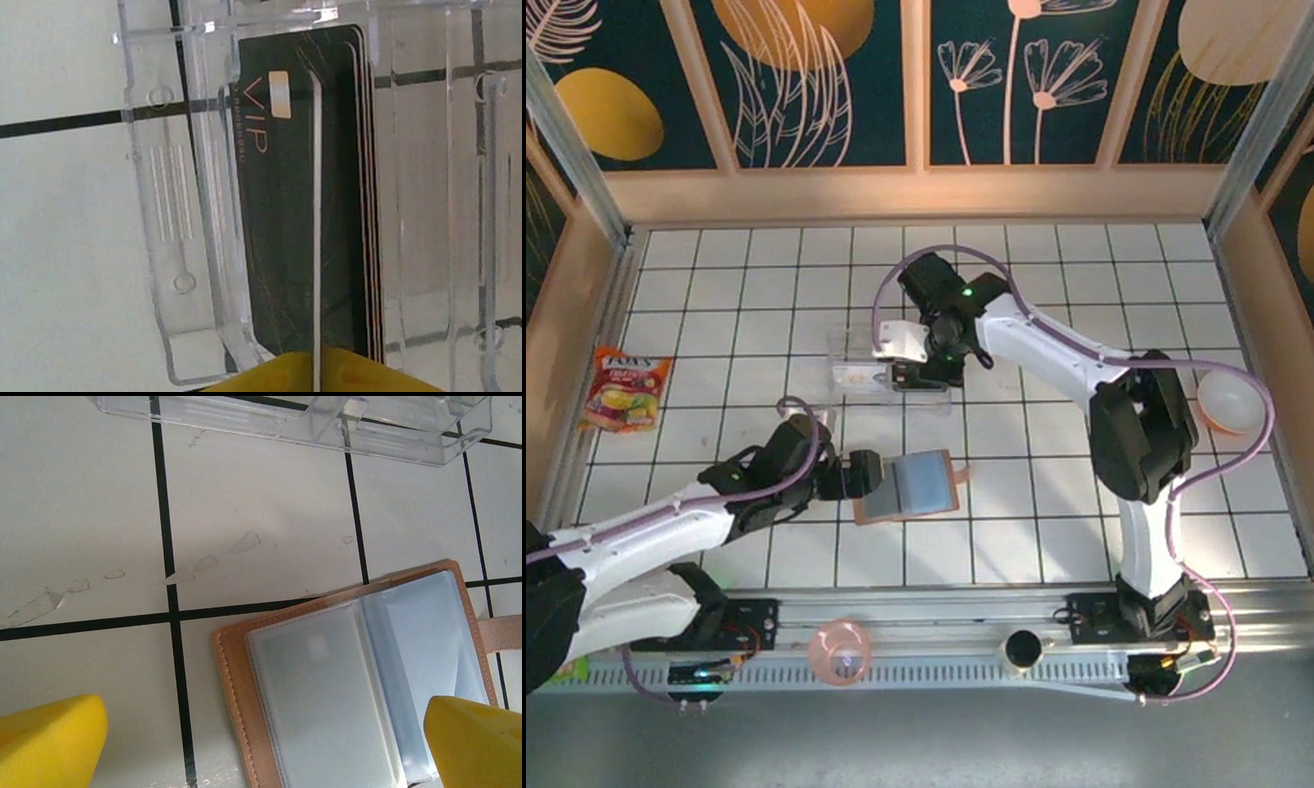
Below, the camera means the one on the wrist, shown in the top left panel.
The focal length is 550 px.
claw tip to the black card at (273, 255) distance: 4.7 cm
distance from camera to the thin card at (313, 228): 12.2 cm
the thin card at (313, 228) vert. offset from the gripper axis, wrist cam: up by 0.8 cm
